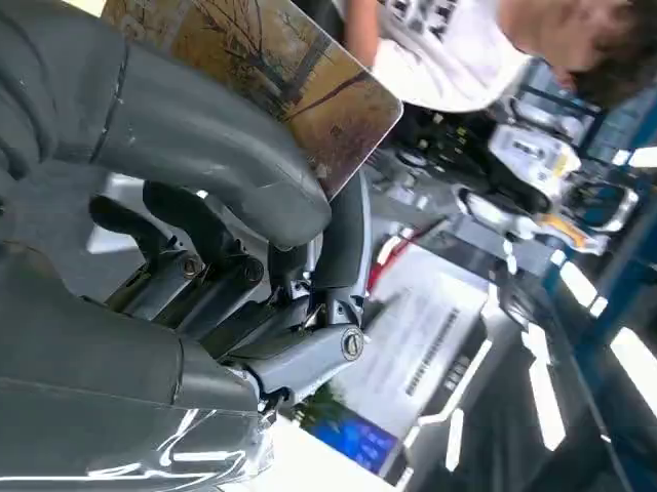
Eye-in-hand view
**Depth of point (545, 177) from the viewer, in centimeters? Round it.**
184 cm

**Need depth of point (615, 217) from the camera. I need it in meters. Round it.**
1.85 m

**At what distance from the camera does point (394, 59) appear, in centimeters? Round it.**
102 cm

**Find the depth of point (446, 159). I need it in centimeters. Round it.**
206 cm

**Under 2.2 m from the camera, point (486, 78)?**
Yes

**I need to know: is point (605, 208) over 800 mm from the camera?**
Yes

